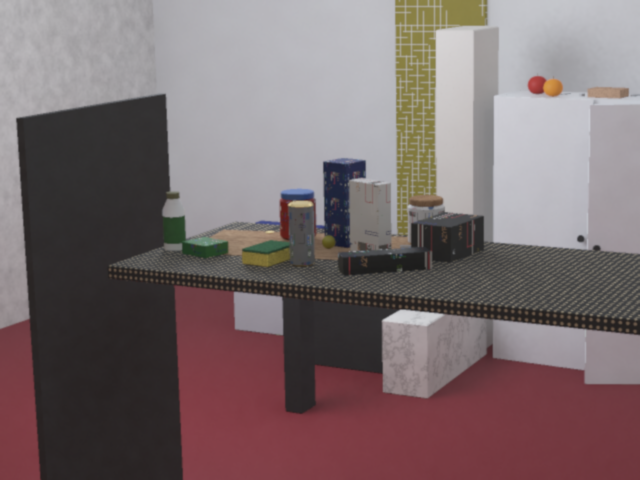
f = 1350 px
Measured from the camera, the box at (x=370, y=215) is 2.90 metres away.
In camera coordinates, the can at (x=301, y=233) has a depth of 2.83 metres.
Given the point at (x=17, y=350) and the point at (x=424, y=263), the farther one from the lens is the point at (x=17, y=350).
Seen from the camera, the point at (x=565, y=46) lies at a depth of 5.36 metres.
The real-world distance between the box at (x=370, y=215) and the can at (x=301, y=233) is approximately 0.17 metres.
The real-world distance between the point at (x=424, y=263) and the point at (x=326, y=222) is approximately 0.33 metres.
